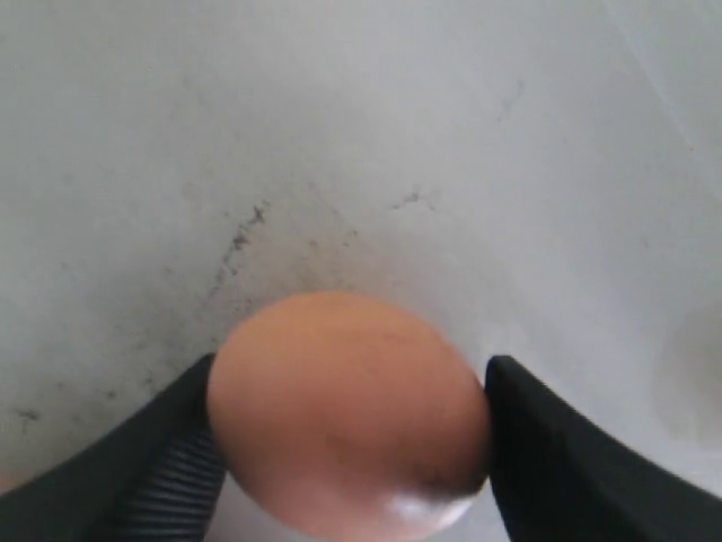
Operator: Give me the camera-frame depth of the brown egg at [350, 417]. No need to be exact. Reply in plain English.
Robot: Depth: 9 cm.
